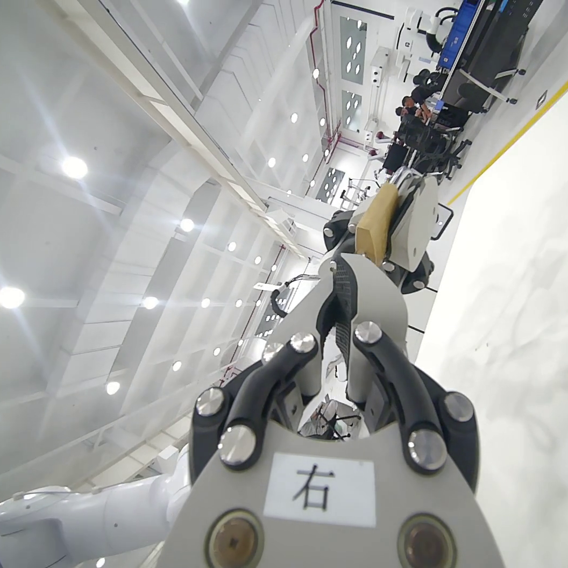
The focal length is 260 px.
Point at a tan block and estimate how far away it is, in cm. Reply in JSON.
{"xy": [375, 225], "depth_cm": 13.4}
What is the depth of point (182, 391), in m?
4.95
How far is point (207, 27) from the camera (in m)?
3.04
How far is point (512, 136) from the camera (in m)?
2.19
